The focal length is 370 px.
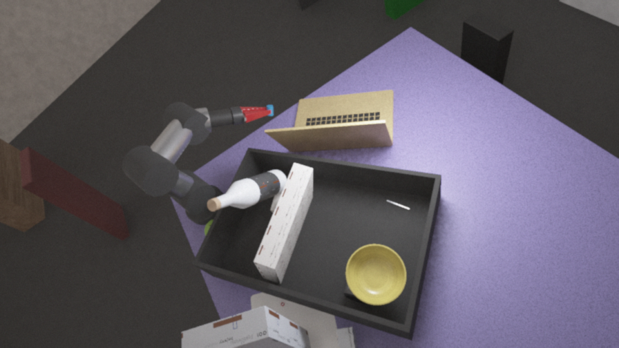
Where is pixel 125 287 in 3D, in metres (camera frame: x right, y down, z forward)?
(-1.067, 0.659, 2.138)

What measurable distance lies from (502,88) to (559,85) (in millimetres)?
1146

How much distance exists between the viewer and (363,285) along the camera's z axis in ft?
3.015

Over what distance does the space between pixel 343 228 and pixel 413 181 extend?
0.800 feet

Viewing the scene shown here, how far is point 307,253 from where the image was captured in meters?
1.079

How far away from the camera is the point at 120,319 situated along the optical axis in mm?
2039

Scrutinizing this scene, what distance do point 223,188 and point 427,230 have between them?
28.28 inches

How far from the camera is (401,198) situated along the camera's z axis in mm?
1084

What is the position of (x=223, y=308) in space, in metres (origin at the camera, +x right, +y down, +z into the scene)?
(-0.249, 0.388, 1.067)

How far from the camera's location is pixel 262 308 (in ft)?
2.377

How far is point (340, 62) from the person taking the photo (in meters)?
2.606

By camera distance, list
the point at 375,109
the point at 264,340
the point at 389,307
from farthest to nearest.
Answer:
the point at 375,109 > the point at 389,307 > the point at 264,340

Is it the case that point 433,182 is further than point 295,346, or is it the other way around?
point 433,182

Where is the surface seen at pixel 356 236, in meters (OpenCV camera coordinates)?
(0.136, 0.180, 1.062)

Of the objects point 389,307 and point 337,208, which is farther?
point 337,208

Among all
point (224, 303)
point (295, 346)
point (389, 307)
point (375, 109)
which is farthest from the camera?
point (375, 109)

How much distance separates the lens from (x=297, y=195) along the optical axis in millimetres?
961

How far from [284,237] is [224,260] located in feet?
1.069

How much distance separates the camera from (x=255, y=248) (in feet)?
3.721

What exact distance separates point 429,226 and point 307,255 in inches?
14.27

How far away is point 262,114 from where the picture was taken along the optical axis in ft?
4.155

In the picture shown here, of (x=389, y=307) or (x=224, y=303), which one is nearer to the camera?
(x=389, y=307)

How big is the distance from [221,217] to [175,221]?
131.8 centimetres
